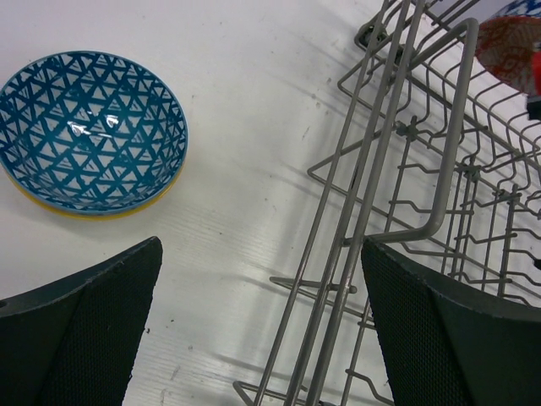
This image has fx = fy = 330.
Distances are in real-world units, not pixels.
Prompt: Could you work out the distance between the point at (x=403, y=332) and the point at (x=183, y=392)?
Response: 244 mm.

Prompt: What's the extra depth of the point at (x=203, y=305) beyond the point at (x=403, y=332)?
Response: 194 mm.

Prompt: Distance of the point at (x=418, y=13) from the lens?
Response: 233 mm.

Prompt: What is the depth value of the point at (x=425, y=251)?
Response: 393 mm.

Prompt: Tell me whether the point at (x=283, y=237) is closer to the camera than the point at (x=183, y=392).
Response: No.

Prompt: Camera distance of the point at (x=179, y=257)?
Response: 296 mm.

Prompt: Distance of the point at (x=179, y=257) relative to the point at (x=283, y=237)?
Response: 105 mm.

